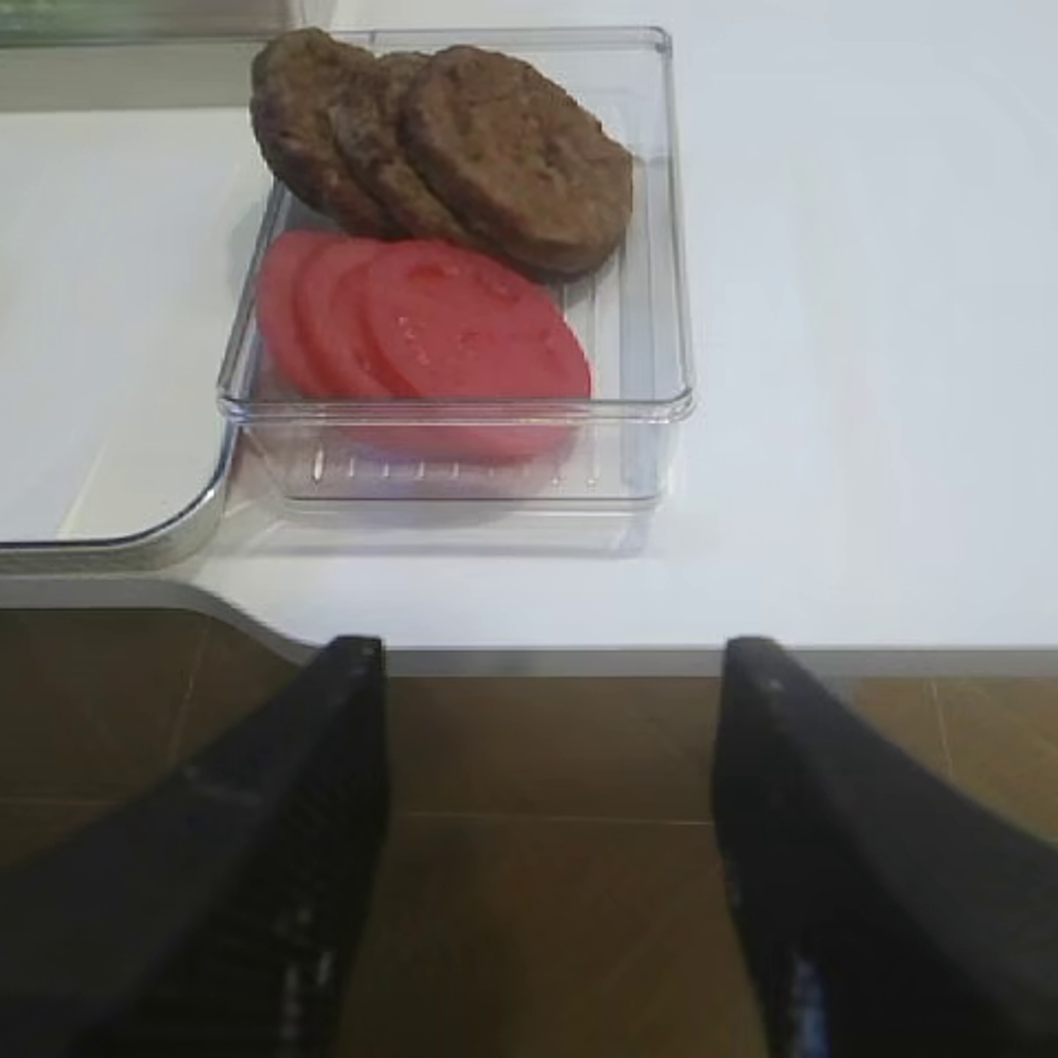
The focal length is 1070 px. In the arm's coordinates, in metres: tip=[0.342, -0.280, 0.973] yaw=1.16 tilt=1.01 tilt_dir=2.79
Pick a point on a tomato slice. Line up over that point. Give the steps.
Tomato slice: pixel (463, 329)
Spot straight below the gripper: (608, 1008)
Gap right in the picture ≈ -0.039 m
Gap up in the picture ≈ 0.189 m
Picture right, in the arm's axes = (cos(yaw), sin(yaw)) = (cos(1.16), sin(1.16)) = (0.399, 0.917)
Picture up, in the arm's axes = (-sin(yaw), cos(yaw)) = (-0.917, 0.399)
Move = gap right × picture right + gap up × picture up = -0.039 × (0.399, 0.917) + 0.189 × (-0.917, 0.399) = (-0.189, 0.040) m
Goal = tip + move = (0.342, -0.280) + (-0.189, 0.040) = (0.153, -0.240) m
Distance to move = √((-0.189)² + 0.040²) = 0.193 m
Lined up to begin with (within 0.02 m)? 0.193 ≥ 0.02, so no
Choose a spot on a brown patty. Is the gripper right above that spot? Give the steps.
Brown patty: pixel (521, 164)
Spot straight below the gripper: (608, 1008)
Gap right in the picture ≈ -0.022 m
Gap up in the picture ≈ 0.260 m
Picture right, in the arm's axes = (cos(yaw), sin(yaw)) = (cos(1.16), sin(1.16)) = (0.399, 0.917)
Picture up, in the arm's axes = (-sin(yaw), cos(yaw)) = (-0.917, 0.399)
Move = gap right × picture right + gap up × picture up = -0.022 × (0.399, 0.917) + 0.260 × (-0.917, 0.399) = (-0.247, 0.084) m
Goal = tip + move = (0.342, -0.280) + (-0.247, 0.084) = (0.095, -0.196) m
Distance to move = √((-0.247)² + 0.084²) = 0.261 m
Lined up (within 0.02 m)? 0.261 ≥ 0.02, so no
